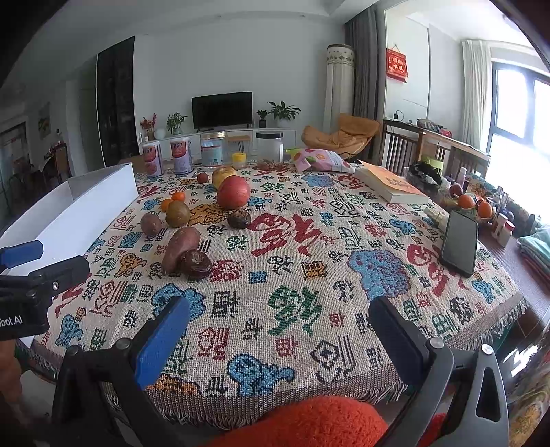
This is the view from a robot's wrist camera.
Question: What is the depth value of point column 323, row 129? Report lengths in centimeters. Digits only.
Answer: 269.2

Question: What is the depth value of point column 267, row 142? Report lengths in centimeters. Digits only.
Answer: 60.4

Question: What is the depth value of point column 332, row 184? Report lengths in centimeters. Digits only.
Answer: 54.9

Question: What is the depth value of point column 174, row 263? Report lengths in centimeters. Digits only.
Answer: 25.5

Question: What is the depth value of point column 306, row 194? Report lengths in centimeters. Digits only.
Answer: 48.7

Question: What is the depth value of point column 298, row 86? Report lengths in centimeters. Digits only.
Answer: 249.3

